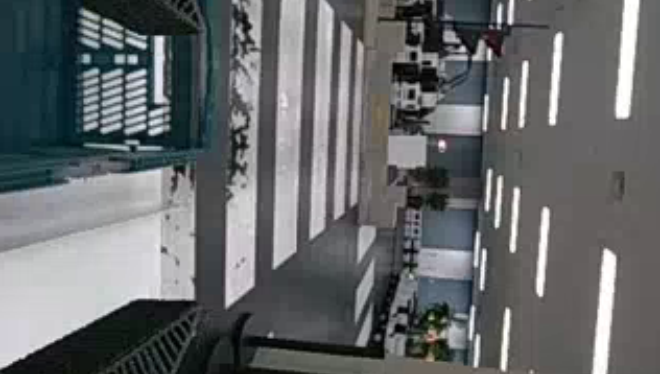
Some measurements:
front-most of point (x=322, y=345), point (x=406, y=92): point (x=322, y=345)
farther from lens, point (x=197, y=86) or point (x=328, y=105): point (x=328, y=105)
depth reading for point (x=498, y=86) (m): 11.80
foreground pick, point (x=654, y=341) vs point (x=604, y=314): point (x=654, y=341)
distance from point (x=322, y=345) to point (x=406, y=92) (m): 6.95
true distance point (x=604, y=314) to point (x=328, y=105) (m): 3.22
3D dist point (x=654, y=341) to point (x=498, y=86) (m): 9.90
